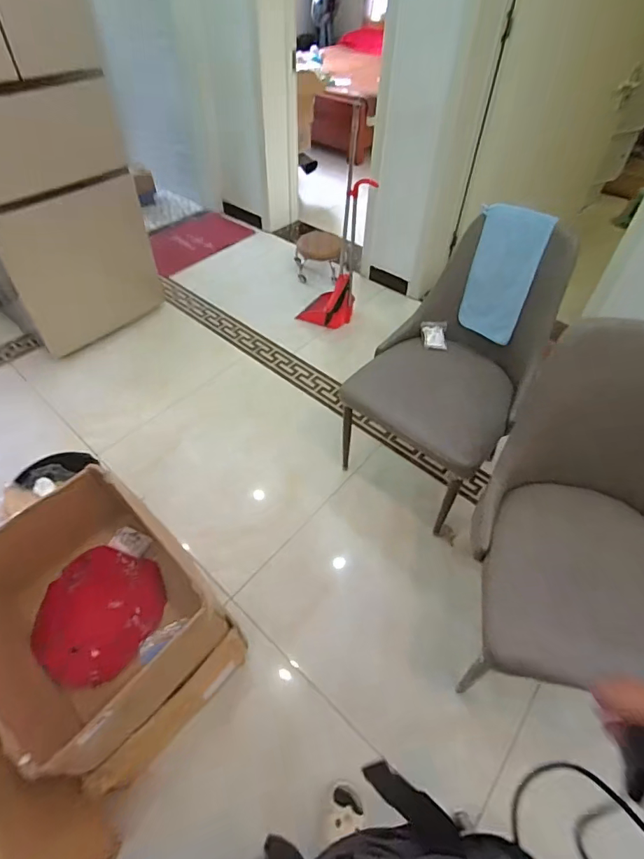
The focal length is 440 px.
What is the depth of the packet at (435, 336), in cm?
150.5
